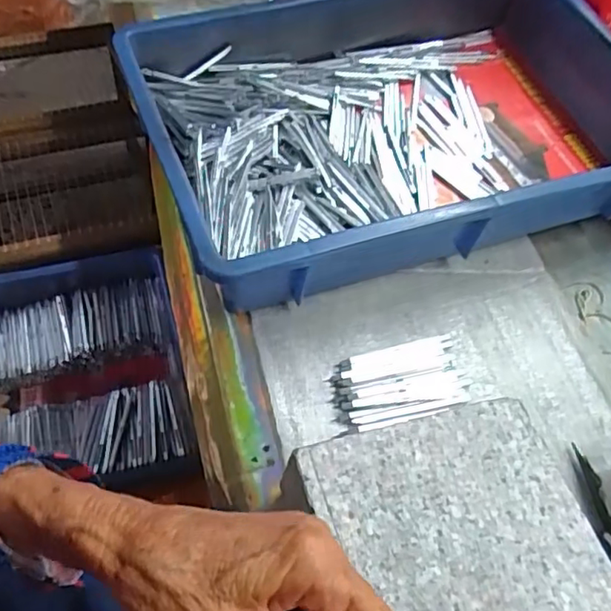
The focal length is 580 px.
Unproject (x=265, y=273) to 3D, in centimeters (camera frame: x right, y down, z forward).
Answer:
(-2.7, -2.0, 38.6)

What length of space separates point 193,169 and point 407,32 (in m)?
0.294

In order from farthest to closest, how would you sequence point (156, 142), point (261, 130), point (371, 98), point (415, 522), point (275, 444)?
point (371, 98) → point (261, 130) → point (156, 142) → point (275, 444) → point (415, 522)

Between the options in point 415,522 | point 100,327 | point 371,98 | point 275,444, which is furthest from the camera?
point 100,327

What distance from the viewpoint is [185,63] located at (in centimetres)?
54.8

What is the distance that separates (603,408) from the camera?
0.440 metres

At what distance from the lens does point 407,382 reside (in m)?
0.422

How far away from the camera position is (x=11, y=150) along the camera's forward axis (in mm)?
862

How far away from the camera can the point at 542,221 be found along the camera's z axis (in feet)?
1.670

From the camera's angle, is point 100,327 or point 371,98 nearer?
point 371,98

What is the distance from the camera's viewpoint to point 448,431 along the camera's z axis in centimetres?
33.0

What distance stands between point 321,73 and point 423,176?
0.152 m

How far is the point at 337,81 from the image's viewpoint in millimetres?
589

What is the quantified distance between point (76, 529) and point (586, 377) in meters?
0.390

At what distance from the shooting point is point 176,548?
0.197 metres

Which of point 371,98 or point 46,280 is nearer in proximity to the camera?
point 371,98

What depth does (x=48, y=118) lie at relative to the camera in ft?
2.962

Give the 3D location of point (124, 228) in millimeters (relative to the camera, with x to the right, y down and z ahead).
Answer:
(-247, -104, 787)

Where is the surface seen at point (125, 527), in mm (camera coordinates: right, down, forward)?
(-65, 80, 205)

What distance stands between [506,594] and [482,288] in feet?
0.874

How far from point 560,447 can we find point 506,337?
92mm

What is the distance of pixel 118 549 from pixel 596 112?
1.934ft
